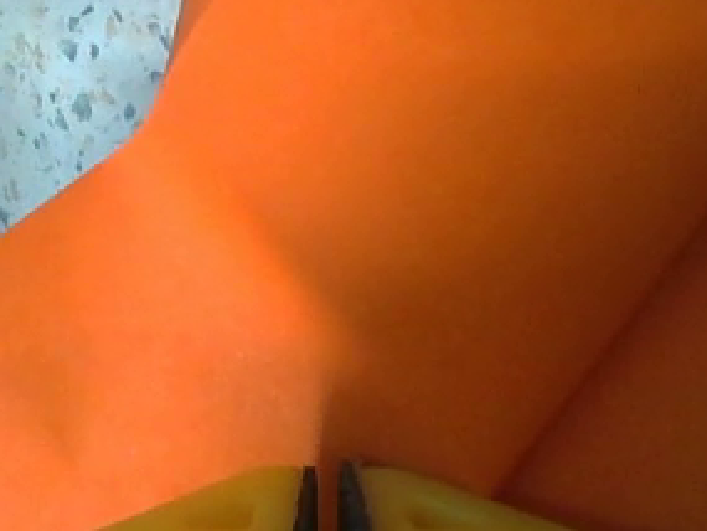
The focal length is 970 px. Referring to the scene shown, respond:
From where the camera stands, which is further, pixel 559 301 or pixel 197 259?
pixel 197 259

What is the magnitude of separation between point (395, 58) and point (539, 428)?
0.105ft

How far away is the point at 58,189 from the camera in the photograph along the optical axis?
0.400 feet

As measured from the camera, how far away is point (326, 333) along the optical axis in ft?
0.296

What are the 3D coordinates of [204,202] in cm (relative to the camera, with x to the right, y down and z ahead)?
(-1.5, -0.7, 9.9)

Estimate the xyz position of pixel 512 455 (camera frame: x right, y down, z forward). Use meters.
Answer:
(0.013, 0.015, 0.083)

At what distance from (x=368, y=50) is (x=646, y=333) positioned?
3.1 centimetres

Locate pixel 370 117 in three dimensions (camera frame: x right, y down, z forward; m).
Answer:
(0.001, -0.012, 0.081)

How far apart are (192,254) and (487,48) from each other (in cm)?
4.4

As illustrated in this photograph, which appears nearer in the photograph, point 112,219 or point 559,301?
point 559,301

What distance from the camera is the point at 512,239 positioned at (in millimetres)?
76

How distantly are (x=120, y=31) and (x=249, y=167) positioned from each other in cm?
2.9

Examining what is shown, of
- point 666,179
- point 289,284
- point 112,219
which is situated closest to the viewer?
point 666,179

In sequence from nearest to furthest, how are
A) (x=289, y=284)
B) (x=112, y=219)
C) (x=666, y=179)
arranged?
1. (x=666, y=179)
2. (x=289, y=284)
3. (x=112, y=219)

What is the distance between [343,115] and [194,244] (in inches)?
1.10

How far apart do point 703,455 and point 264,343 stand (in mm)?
43

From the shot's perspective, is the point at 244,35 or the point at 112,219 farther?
the point at 112,219

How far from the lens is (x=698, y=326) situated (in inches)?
2.76

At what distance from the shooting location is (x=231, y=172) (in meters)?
0.094

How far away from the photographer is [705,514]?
0.238 ft

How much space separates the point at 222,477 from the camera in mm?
107

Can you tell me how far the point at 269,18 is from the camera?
0.283ft

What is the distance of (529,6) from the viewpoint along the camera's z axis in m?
0.070
